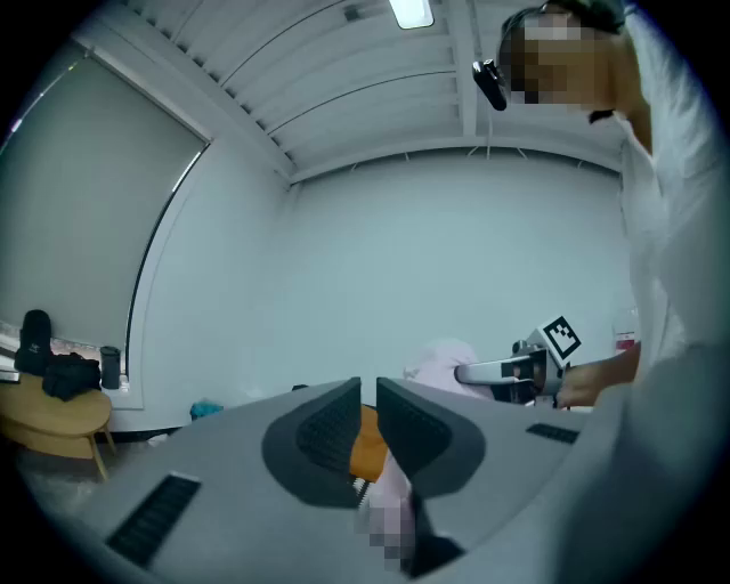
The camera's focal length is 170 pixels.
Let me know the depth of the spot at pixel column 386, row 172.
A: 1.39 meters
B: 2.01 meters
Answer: A
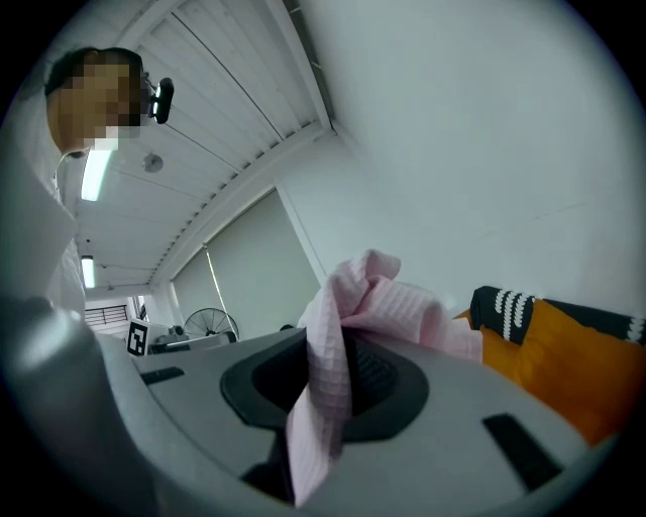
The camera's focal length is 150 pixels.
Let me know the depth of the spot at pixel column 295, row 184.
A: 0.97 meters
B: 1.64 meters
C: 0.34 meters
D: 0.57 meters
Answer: B
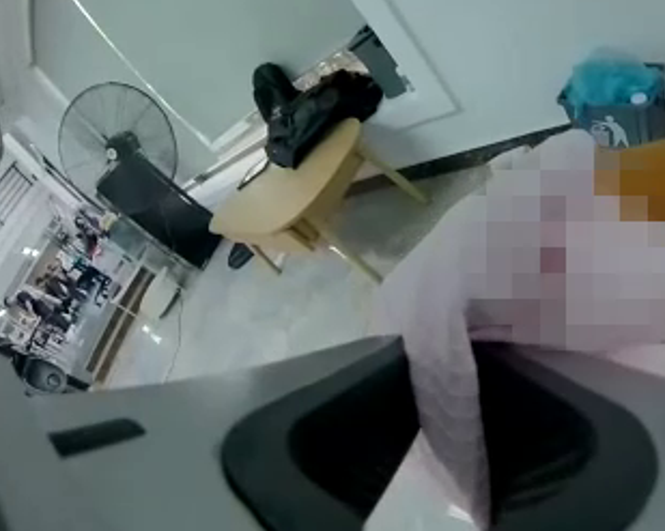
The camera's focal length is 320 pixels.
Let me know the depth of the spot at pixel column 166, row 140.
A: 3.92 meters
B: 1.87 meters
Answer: B
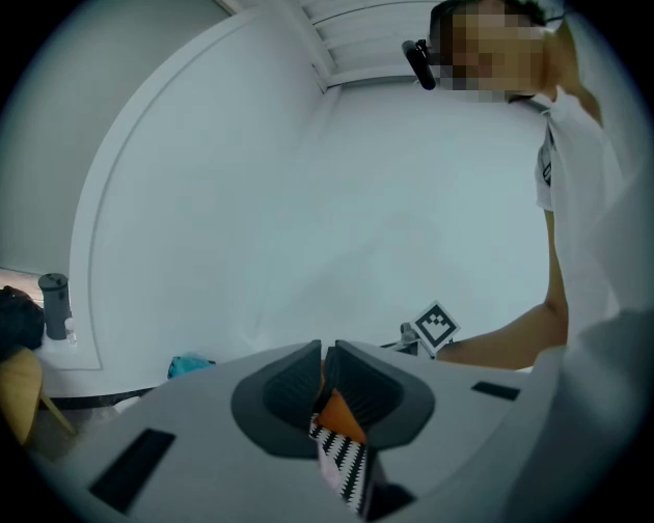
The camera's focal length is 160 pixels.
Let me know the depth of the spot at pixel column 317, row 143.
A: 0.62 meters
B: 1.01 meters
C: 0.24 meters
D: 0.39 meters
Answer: B
